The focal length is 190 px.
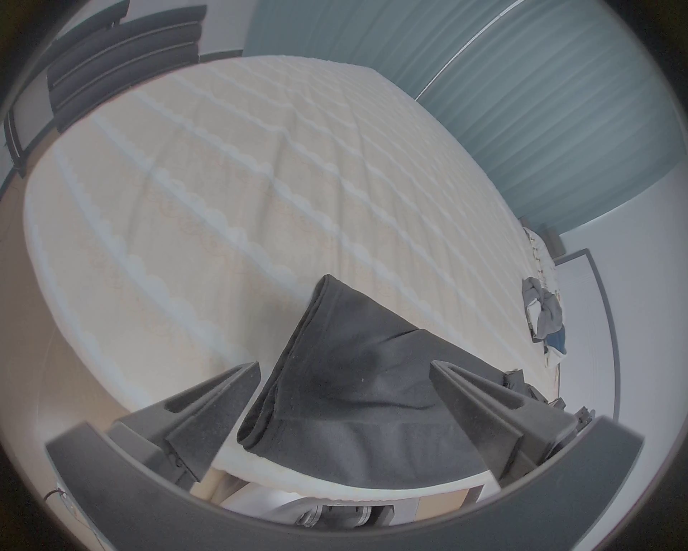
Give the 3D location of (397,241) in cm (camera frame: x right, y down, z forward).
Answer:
(7.3, -4.7, 24.6)

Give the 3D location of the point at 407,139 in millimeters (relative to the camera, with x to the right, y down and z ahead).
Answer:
(173, -368, 415)

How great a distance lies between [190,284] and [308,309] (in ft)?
0.328

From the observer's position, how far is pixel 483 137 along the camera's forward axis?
95.6cm

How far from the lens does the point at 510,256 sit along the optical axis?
0.542 m

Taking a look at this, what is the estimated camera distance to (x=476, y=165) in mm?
847

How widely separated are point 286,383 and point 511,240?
0.945 meters

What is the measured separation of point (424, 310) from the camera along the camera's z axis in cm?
23.0

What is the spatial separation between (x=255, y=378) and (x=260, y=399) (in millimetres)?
46

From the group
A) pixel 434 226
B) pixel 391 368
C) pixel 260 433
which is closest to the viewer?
pixel 260 433

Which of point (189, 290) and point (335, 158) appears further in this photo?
point (335, 158)

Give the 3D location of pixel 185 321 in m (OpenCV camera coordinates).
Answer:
(-0.117, 0.034, 0.111)

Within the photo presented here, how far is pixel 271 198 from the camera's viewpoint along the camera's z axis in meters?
0.176

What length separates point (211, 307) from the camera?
124 mm

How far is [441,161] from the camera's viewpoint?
0.481m

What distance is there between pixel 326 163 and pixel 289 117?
11.5 centimetres

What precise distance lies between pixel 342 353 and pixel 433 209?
31.7 cm

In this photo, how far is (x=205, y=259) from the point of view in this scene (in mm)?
131

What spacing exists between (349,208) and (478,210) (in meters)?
0.522

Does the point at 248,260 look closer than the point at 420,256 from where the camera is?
Yes

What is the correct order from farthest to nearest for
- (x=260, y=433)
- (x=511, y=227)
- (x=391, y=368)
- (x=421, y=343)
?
(x=511, y=227), (x=421, y=343), (x=391, y=368), (x=260, y=433)

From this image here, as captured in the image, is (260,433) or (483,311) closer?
(260,433)

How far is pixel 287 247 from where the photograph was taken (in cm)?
17.0
